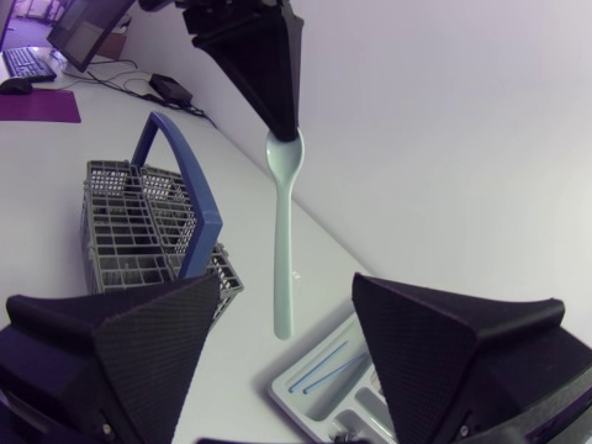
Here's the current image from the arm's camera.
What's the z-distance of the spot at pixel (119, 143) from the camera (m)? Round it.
0.57 m

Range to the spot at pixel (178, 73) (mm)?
1161 mm

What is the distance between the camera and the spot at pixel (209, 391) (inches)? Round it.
11 in

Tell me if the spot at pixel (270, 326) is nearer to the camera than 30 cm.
No

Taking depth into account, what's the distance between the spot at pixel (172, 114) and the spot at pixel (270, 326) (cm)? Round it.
85 cm

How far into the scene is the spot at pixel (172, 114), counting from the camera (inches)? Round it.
36 in

